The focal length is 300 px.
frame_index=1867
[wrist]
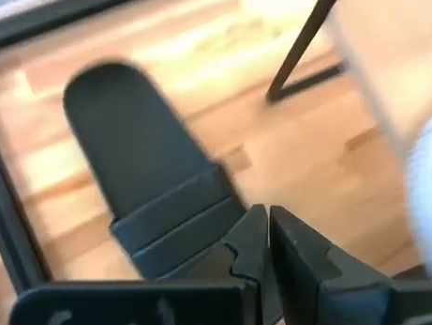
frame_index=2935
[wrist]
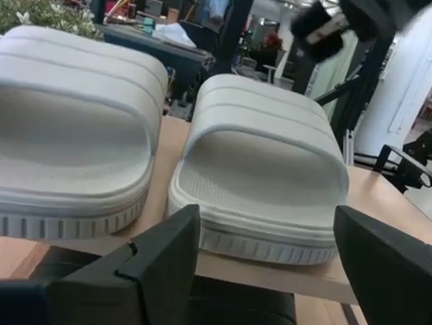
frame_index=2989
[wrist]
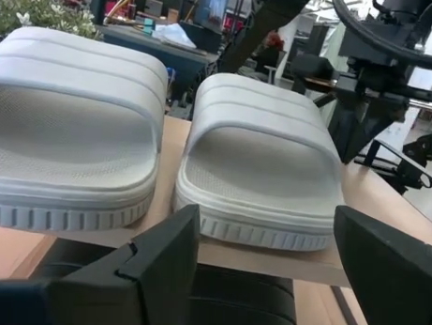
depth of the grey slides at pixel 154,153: 162 millimetres
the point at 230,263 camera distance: 153 millimetres
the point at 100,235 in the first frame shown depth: 288 millimetres
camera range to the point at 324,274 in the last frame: 157 millimetres
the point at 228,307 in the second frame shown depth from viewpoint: 223 millimetres
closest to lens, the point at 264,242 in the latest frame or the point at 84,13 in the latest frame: The point at 264,242 in the latest frame
